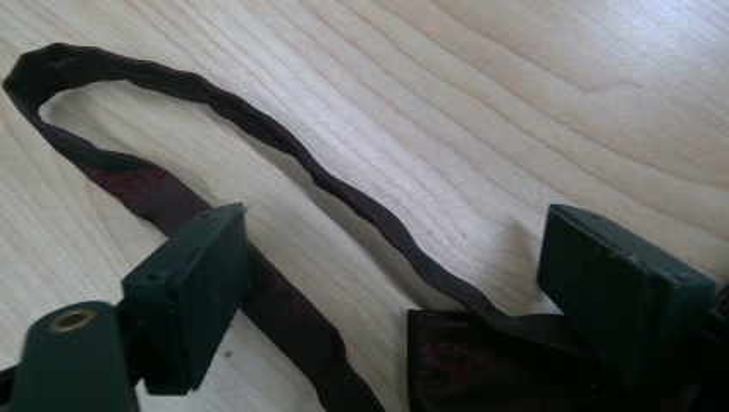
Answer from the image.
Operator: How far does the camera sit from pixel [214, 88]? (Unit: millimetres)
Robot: 114 mm
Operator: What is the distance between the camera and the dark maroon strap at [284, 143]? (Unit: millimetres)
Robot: 111 mm
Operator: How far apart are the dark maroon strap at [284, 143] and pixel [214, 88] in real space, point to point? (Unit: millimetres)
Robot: 28 mm
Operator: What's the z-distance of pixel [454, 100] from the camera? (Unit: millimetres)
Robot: 116 mm
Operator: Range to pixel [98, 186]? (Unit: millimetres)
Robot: 107 mm
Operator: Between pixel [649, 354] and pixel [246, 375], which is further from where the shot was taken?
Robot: pixel [246, 375]
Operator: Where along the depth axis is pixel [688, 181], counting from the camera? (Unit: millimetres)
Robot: 111 mm
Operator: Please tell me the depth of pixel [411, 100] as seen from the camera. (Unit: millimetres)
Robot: 116 mm
